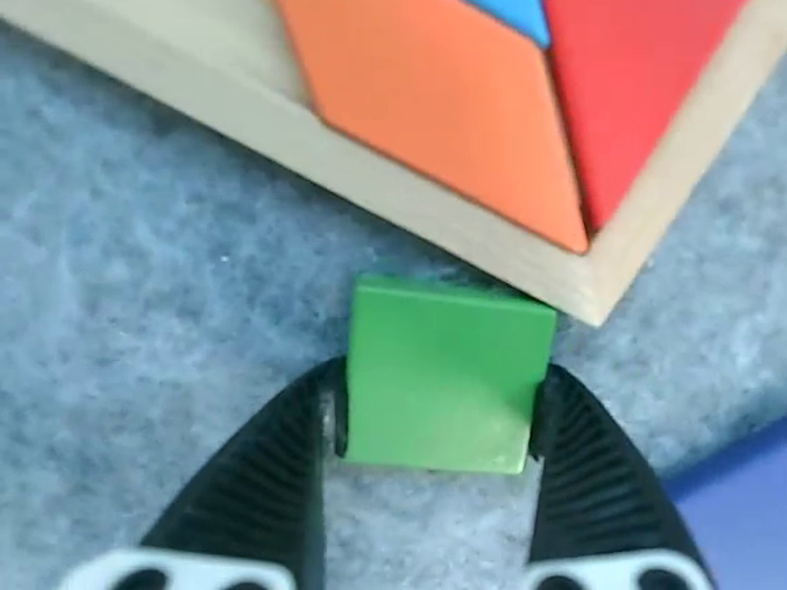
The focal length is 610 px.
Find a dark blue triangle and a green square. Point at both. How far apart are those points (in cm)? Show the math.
Dark blue triangle: at (769, 495), depth ≈ 11.7 cm
Green square: at (448, 372), depth ≈ 10.6 cm
Offset across the image ≈ 6.6 cm
Depth offset = 11.7 - 10.6 = 1.1 cm
Straight-line distance = sqrt(offset across the image^2 + depth offset^2) = sqrt(6.6^2 + 1.1^2) = 6.7 cm
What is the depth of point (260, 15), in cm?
9.6
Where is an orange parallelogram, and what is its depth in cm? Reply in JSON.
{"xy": [436, 87], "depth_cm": 9.3}
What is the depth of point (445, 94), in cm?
9.3
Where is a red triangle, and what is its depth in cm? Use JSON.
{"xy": [640, 32], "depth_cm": 9.1}
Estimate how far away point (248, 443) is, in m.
0.092
